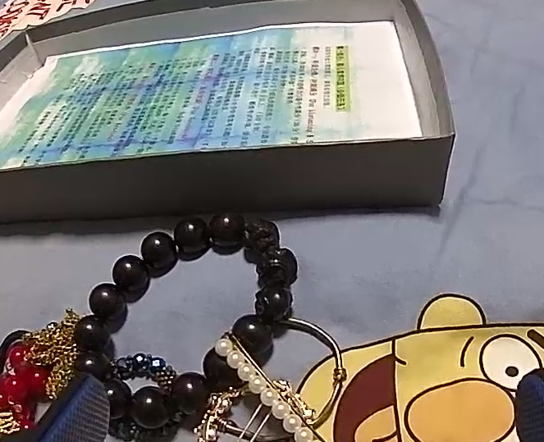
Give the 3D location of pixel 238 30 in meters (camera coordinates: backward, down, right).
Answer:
(-0.344, -0.136, -0.025)

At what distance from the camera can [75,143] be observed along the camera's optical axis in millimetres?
276

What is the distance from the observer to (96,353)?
17.8 centimetres

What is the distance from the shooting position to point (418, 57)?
0.845ft

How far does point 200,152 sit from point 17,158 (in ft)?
0.497

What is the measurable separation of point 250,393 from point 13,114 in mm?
268

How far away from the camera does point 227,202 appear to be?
210 millimetres

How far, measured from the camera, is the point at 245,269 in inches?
7.71

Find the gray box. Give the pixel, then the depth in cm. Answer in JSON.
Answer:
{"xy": [182, 111], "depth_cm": 28.3}

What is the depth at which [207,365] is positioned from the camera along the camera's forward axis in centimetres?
16.7

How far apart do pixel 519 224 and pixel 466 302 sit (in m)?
0.045

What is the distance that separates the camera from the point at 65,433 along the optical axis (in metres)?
0.088

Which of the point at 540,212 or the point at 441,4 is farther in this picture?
the point at 441,4

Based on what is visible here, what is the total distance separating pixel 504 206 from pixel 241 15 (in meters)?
0.231

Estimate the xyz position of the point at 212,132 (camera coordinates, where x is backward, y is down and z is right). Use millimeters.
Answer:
(-263, -47, -31)

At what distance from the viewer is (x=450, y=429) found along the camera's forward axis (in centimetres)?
14.8

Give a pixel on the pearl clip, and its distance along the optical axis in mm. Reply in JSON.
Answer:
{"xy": [281, 407], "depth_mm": 151}

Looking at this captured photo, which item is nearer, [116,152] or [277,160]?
[277,160]

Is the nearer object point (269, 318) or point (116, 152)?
point (269, 318)
